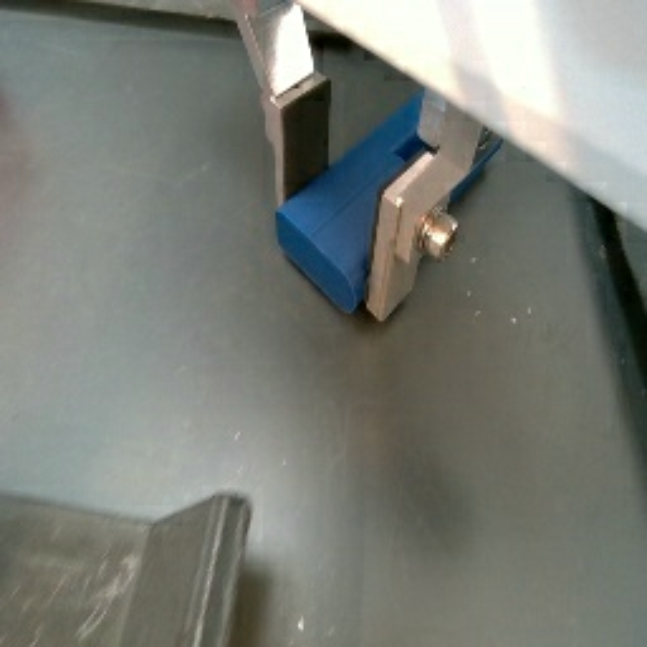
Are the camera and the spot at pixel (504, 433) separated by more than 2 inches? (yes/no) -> yes
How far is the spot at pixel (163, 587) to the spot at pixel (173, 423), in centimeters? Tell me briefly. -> distance from the spot at pixel (163, 587) to the spot at pixel (173, 423) is roughly 4.6 centimeters
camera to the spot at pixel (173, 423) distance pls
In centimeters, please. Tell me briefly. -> The spot at pixel (173, 423) appears at a camera distance of 12.5 centimeters.
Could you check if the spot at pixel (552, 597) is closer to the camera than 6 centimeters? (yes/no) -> no
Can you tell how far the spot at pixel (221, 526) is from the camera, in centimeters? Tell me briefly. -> The spot at pixel (221, 526) has a depth from the camera of 7.6 centimeters.
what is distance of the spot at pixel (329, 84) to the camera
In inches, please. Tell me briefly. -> The spot at pixel (329, 84) lies at roughly 5.4 inches from the camera.
